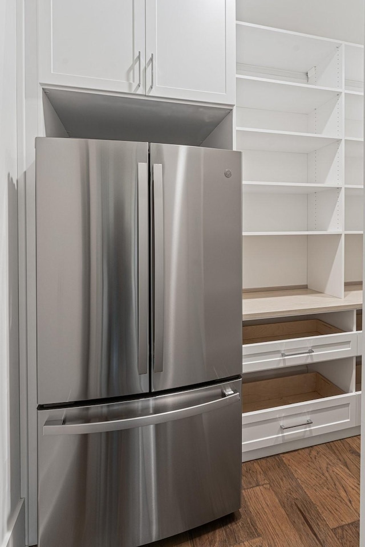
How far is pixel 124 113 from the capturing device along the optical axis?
1521mm

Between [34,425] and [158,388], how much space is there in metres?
0.53

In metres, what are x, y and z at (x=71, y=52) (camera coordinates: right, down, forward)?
(-0.44, -0.87, 1.26)

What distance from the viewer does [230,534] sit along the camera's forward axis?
1376mm

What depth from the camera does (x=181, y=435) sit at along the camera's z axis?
1284mm

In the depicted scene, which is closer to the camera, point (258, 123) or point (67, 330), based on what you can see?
point (67, 330)

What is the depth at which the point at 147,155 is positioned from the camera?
1.19 metres

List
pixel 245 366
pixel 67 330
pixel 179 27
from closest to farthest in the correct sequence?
pixel 67 330 < pixel 179 27 < pixel 245 366

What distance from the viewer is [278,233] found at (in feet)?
6.49

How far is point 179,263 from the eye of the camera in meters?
1.26

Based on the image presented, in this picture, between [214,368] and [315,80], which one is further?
[315,80]

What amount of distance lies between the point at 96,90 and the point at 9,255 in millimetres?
746

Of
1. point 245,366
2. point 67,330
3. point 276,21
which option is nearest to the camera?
point 67,330

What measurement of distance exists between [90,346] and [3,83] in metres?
0.97

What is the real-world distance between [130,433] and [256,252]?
61.5 inches

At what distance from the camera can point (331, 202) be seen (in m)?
2.18

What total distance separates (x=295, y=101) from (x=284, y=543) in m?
2.47

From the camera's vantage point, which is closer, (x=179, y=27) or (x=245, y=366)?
(x=179, y=27)

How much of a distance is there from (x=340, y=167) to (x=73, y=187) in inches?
69.2

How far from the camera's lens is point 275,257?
2412mm

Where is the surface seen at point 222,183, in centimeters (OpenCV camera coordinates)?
(16, -37, 131)

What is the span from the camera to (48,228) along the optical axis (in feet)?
3.72

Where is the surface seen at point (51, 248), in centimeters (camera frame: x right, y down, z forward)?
(-46, -9, 114)
